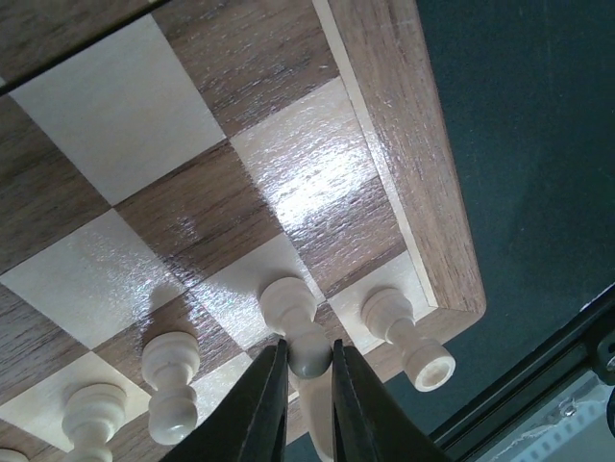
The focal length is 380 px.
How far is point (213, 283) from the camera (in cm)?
10.3
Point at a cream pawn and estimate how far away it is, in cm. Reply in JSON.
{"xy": [293, 313], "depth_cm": 10.0}
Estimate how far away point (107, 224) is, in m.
0.087
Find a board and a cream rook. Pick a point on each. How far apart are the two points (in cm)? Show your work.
Board: at (413, 164), depth ≈ 10.7 cm
Cream rook: at (408, 338), depth ≈ 11.1 cm
Offset in the image plane ≈ 5.1 cm
Depth offset = 11.1 - 10.7 = 0.4 cm
Straight-line distance = √(offset in the image plane² + depth offset²) = √(5.1² + 0.4²) = 5.1 cm
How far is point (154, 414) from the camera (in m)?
0.088
